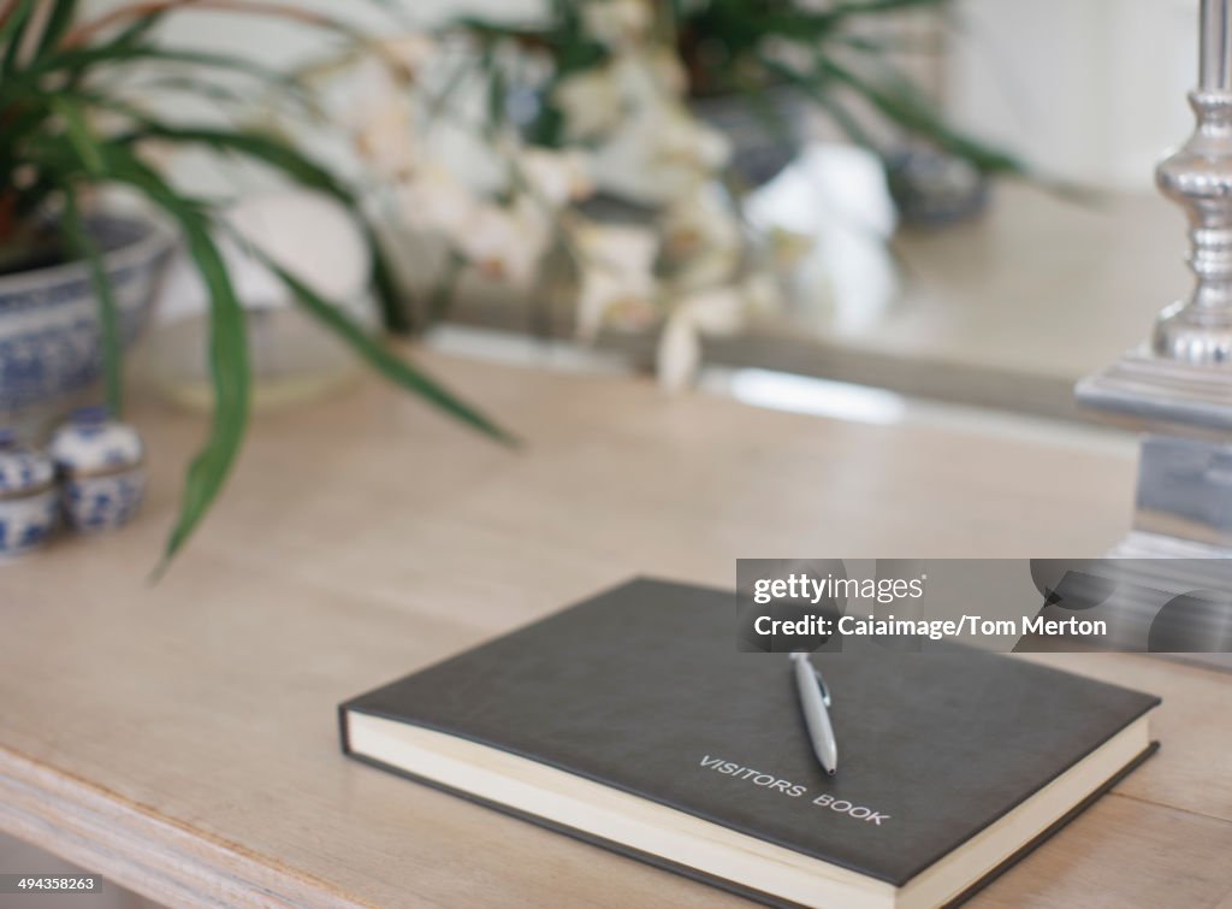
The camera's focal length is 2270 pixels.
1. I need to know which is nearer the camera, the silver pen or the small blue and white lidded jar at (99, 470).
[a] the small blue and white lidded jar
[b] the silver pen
[b]
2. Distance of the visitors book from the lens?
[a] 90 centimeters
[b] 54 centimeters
[a]
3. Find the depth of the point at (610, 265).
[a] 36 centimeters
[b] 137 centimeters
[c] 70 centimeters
[b]
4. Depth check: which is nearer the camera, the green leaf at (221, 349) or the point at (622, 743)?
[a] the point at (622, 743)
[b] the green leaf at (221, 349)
[a]
